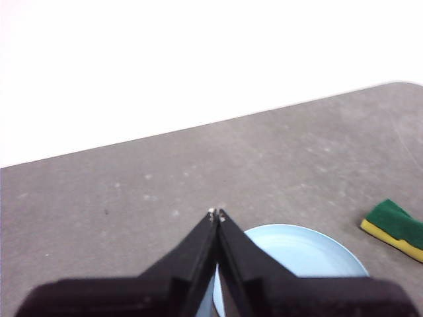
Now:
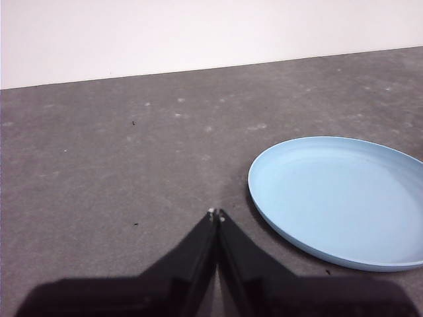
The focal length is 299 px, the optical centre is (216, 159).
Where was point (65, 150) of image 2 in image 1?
[46, 255]
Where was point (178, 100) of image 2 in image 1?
[146, 176]
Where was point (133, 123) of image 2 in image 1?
[106, 211]
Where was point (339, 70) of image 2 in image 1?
[287, 127]
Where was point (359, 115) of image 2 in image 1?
[303, 185]
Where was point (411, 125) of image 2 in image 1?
[344, 195]
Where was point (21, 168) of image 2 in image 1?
[9, 281]
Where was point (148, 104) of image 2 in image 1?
[118, 184]
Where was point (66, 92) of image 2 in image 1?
[37, 175]
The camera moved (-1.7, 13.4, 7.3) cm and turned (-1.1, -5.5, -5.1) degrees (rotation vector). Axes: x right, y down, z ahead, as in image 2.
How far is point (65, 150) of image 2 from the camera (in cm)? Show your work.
Same point in image 1: (46, 255)
Lens distortion: small
With the camera's turn undone = (46, 255) rotated by (1.1, 5.5, 5.1) degrees = (76, 231)
Shift in y = 231 - 150 = 81 px
Pixels from centre = 231 - 159 = 72 px
Depth = (focal length × move down - pixels from centre × move ahead) / shift = (299 × 13.4 - 72 × 7.3) / 81 = (4006.6 - 525.6) / 81 = 3481 / 81 = 43.0 cm
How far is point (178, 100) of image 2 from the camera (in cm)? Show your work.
Same point in image 1: (146, 176)
Lens distortion: small
With the camera's turn undone = (146, 176) rotated by (1.1, 5.5, 5.1) degrees = (175, 165)
Shift in y = 165 - 100 = 65 px
Pixels from centre = 165 - 159 = 6 px
Depth = (focal length × move down - pixels from centre × move ahead) / shift = (299 × 13.4 - 6 × 7.3) / 65 = (4006.6 - 43.8) / 65 = 3962.8 / 65 = 61.0 cm
